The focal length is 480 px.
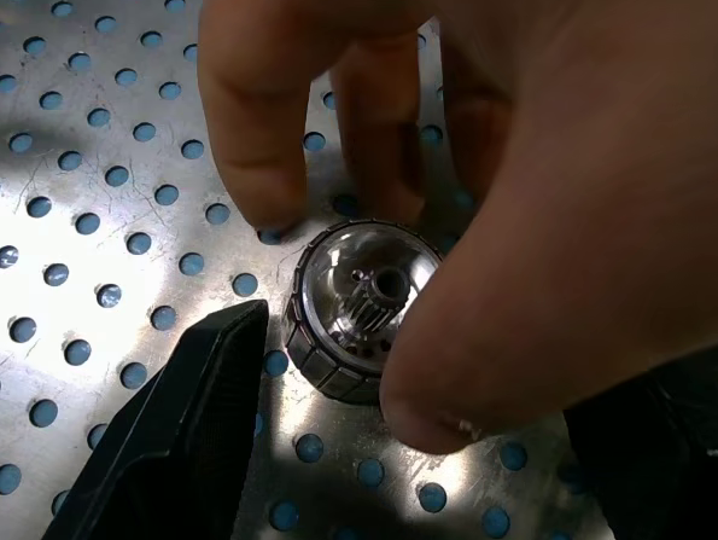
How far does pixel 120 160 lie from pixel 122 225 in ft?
0.065

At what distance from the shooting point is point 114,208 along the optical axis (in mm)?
119

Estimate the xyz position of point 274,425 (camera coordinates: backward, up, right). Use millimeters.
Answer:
(-101, -34, -18)

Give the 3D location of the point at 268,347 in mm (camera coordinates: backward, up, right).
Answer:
(-109, -18, -21)

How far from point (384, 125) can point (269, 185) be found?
3.0cm

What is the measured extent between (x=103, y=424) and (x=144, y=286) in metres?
0.032

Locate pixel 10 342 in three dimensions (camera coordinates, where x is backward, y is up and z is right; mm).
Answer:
(-103, -16, -78)

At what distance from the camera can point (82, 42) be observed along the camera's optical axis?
138mm

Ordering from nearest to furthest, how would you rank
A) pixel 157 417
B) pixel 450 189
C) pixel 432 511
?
1. pixel 157 417
2. pixel 432 511
3. pixel 450 189

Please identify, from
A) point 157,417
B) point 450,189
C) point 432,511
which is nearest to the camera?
point 157,417

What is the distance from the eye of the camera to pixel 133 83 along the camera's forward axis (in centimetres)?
13.4

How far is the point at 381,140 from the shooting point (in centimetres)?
11.0

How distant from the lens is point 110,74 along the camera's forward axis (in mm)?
135

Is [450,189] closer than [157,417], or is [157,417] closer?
[157,417]

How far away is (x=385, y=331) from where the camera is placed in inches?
3.58

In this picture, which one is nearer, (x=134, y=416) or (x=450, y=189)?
(x=134, y=416)

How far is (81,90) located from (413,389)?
0.130 metres

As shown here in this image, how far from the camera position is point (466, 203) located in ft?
0.419

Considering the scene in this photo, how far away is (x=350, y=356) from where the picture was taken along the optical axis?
0.089m

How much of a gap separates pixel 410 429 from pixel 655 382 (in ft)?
0.116

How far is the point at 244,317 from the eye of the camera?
86 millimetres

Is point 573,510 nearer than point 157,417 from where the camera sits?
No

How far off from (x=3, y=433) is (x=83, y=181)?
62mm
